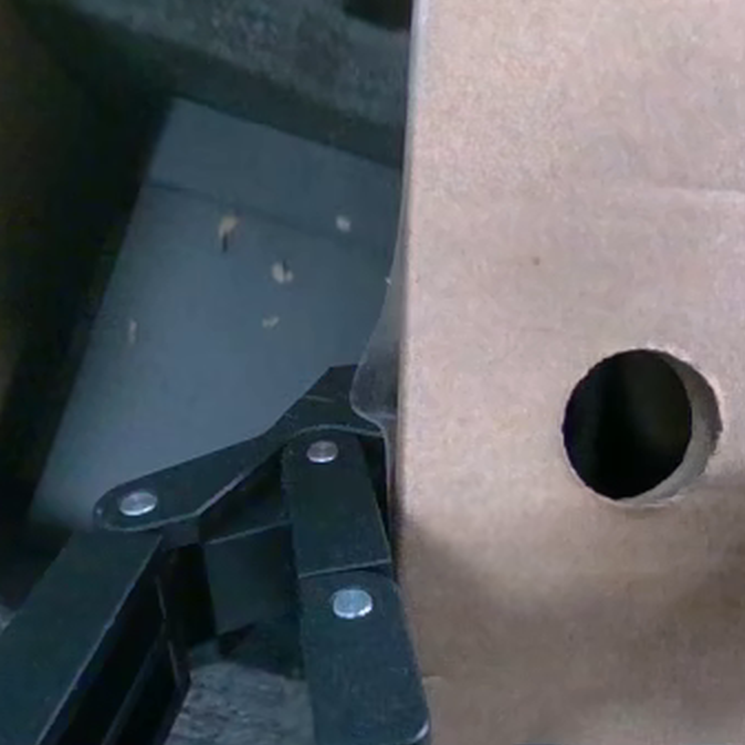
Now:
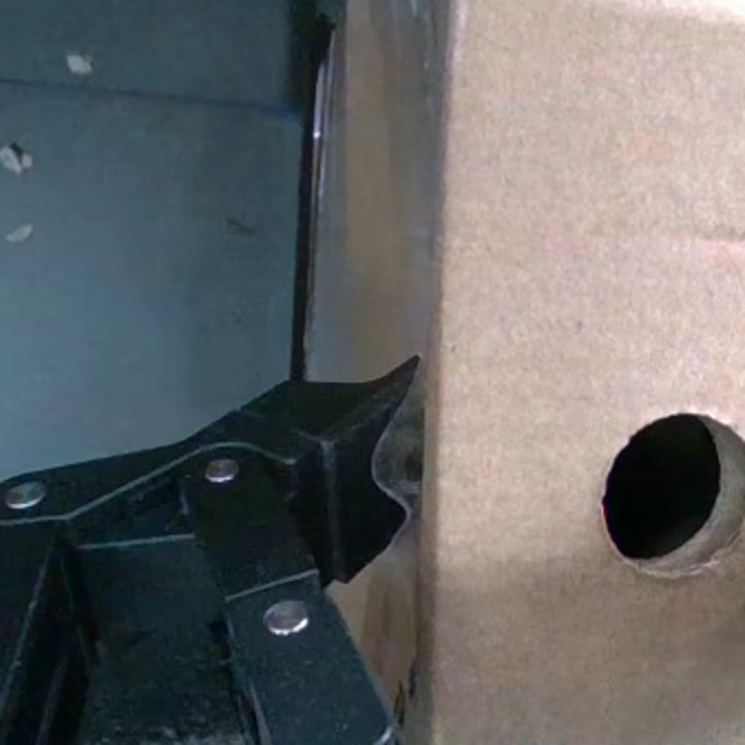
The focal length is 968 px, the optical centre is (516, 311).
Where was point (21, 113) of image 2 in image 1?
[294, 244]
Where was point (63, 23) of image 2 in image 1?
[337, 195]
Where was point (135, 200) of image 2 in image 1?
[350, 316]
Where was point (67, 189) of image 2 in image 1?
[309, 299]
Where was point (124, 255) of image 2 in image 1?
[333, 351]
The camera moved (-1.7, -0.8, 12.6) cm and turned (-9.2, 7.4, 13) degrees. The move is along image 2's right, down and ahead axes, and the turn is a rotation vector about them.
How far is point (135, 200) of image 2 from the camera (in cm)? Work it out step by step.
In image 1: (350, 316)
Lens distortion: small
With the camera's turn undone = (350, 316) rotated by (9.2, -7.4, -13) degrees = (204, 212)
Shift in x = 204 - 135 = 69 px
Pixels from centre = 204 - 516 = -312 px
Depth = (focal length * move right - pixels from centre * move ahead) / shift = (968 * (-1.7) - (-312) * 12.6) / 69 = (-1645.6 - (-3931.2)) / 69 = 2285.6 / 69 = 33.1 cm
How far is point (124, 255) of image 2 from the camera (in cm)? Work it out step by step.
In image 1: (333, 351)
Lens distortion: small
With the camera's turn undone = (333, 351) rotated by (9.2, -7.4, -13) degrees = (196, 251)
Shift in x = 196 - 124 = 72 px
Pixels from centre = 196 - 516 = -320 px
Depth = (focal length * move right - pixels from centre * move ahead) / shift = (968 * (-1.7) - (-320) * 12.6) / 72 = (-1645.6 - (-4032)) / 72 = 2386.4 / 72 = 33.1 cm
